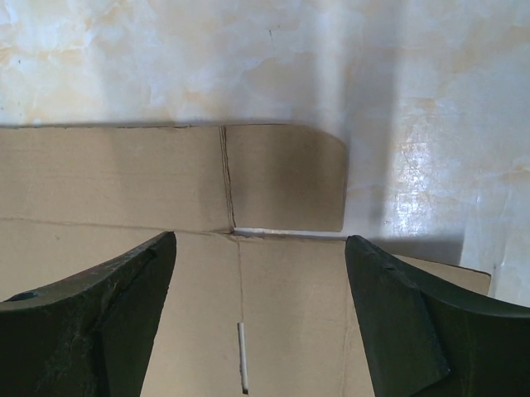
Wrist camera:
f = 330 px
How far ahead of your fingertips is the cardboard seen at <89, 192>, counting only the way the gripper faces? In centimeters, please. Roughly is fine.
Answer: 5 centimetres
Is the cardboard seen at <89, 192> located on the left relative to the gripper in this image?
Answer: yes
